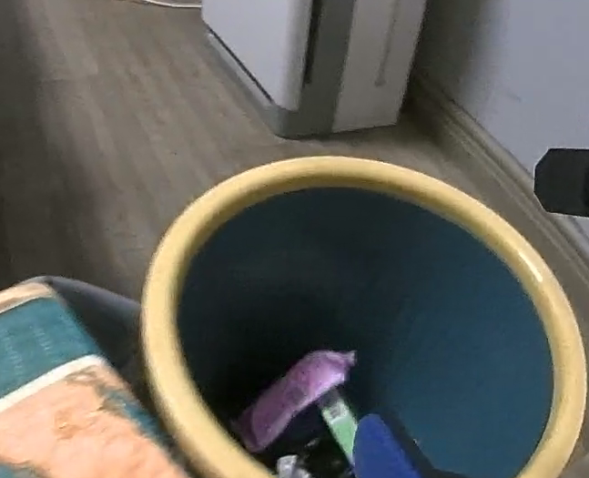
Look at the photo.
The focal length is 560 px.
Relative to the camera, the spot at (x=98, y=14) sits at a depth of 115 centimetres.
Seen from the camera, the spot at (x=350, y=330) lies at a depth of 47 centimetres.
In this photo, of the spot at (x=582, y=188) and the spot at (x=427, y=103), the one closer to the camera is the spot at (x=582, y=188).
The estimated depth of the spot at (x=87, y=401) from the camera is 26 centimetres.
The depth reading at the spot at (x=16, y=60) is 95 centimetres.
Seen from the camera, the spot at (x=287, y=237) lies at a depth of 39 centimetres.
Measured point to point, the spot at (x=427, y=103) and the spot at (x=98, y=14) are 75 centimetres apart.
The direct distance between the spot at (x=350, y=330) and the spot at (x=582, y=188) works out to 34 centimetres.
